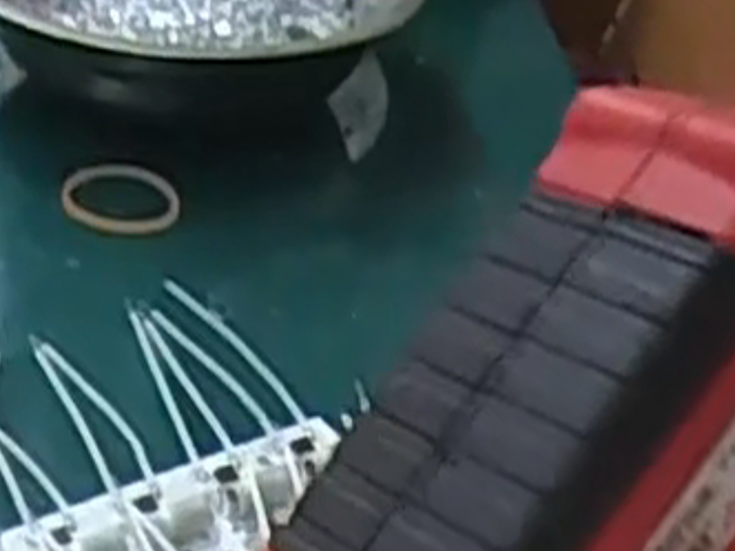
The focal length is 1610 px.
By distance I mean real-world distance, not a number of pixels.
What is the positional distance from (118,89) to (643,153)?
0.268 meters

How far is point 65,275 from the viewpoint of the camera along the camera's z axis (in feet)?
1.193

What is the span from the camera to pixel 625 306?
5.67 inches

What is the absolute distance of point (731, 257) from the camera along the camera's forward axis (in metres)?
0.143

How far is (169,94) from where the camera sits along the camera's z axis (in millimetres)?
395

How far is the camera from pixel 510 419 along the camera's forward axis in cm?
14.3

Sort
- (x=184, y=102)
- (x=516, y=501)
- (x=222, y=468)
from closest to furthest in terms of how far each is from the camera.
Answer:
(x=516, y=501) → (x=222, y=468) → (x=184, y=102)

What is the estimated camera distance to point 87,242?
0.375 m

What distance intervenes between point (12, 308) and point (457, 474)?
0.225 m

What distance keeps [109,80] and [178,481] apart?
13.8cm

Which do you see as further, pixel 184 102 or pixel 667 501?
pixel 184 102

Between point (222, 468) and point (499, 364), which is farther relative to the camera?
point (222, 468)

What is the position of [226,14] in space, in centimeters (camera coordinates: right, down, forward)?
(-4.1, -7.6, 46.9)

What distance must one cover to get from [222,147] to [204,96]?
0.072 feet

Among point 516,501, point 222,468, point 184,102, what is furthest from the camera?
point 184,102

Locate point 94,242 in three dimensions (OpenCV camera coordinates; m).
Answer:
(-0.064, -0.008, 0.375)

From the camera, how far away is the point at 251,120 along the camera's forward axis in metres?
0.408

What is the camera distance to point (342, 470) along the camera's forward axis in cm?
15.0

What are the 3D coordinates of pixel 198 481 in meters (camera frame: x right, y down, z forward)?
(-0.031, 0.038, 0.299)

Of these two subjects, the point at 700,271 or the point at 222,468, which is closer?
the point at 700,271

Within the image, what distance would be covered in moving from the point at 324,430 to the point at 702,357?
0.591 ft

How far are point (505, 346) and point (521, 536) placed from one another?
19mm

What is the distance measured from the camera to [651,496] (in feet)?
0.470
